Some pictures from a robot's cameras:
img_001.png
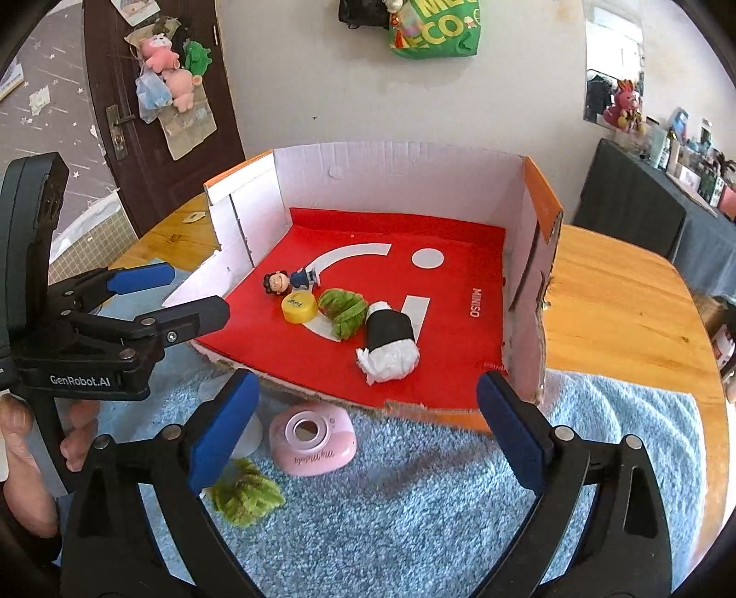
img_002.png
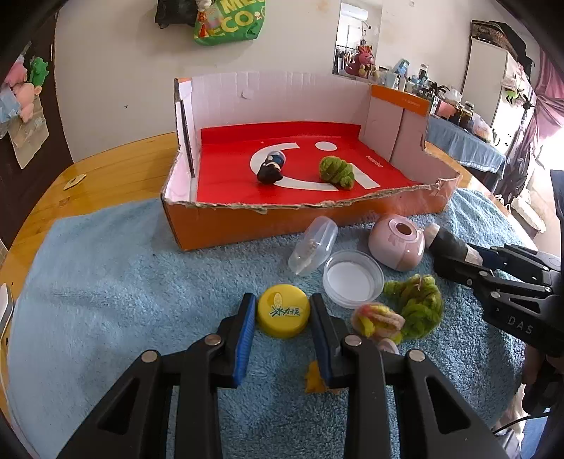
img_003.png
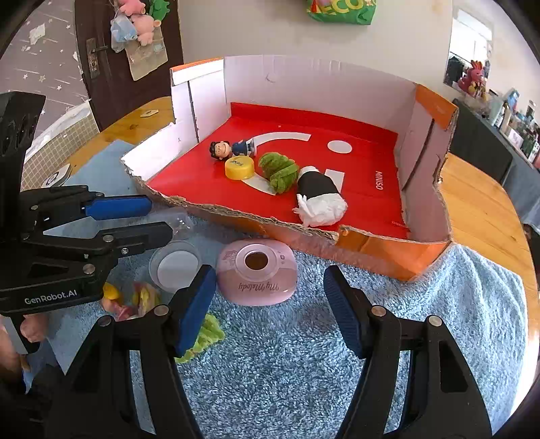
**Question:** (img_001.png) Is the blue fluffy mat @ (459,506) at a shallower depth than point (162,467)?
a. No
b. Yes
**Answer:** a

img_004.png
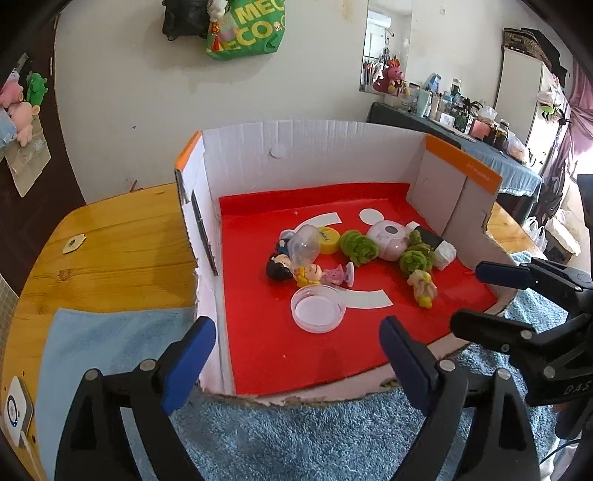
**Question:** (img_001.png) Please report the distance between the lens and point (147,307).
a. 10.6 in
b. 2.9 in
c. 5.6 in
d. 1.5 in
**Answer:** a

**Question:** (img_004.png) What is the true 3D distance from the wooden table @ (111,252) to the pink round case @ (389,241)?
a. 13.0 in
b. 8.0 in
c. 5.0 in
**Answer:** a

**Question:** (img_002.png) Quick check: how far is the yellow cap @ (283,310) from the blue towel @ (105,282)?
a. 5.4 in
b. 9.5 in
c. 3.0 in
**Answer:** a

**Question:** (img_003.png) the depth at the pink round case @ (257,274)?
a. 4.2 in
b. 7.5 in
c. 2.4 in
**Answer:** a

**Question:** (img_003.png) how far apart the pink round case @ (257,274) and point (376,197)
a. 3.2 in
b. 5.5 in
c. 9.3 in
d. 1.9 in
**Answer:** b

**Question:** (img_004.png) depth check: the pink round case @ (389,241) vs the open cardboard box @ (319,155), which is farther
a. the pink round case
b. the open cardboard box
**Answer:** b

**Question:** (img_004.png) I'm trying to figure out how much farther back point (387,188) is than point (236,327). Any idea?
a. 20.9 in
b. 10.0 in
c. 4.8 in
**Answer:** c

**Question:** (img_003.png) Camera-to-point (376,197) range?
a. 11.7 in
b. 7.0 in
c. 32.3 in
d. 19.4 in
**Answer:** b

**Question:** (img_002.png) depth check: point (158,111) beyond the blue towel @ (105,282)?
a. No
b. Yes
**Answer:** b

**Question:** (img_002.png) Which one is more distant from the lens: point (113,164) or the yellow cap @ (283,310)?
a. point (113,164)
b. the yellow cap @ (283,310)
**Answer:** a

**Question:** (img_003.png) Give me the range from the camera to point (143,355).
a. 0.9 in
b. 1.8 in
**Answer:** b

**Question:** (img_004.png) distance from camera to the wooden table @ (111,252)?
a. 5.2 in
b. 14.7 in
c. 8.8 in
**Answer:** c

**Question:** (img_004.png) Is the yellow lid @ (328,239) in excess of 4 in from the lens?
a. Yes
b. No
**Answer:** a

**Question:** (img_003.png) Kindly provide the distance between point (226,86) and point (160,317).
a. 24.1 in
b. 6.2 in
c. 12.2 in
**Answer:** c

